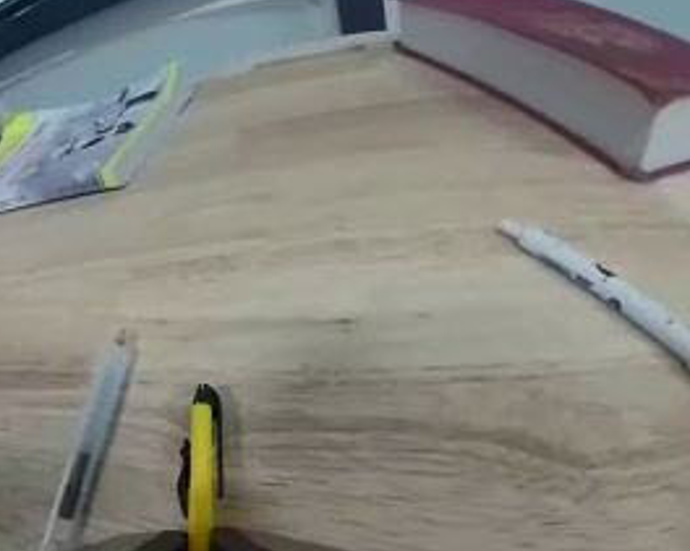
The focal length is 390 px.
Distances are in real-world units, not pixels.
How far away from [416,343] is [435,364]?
11 millimetres

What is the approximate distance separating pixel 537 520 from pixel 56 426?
0.573ft

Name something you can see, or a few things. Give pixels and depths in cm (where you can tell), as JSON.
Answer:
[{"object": "slim yellow pen", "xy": [202, 455]}, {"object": "grey pen", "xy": [87, 440], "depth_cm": 11.5}, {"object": "desk", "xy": [469, 434], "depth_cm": 12.3}]

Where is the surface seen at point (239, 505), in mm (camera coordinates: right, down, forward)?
(-29, 71, 105)

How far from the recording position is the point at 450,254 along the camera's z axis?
0.18 m

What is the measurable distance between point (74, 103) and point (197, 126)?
732mm

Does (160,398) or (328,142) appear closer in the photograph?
(160,398)

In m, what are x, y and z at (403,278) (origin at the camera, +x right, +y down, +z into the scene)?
(0.025, 0.001, 0.172)

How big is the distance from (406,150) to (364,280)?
0.371 feet

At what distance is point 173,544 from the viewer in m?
0.08

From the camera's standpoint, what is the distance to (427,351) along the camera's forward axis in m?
0.15

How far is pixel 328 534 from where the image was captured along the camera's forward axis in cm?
10.1

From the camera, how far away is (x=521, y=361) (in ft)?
0.46

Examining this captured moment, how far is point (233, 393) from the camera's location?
0.14m

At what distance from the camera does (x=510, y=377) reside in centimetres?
13.7

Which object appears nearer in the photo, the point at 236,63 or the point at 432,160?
the point at 432,160

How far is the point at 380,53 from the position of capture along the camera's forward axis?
0.39 metres

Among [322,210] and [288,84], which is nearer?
[322,210]
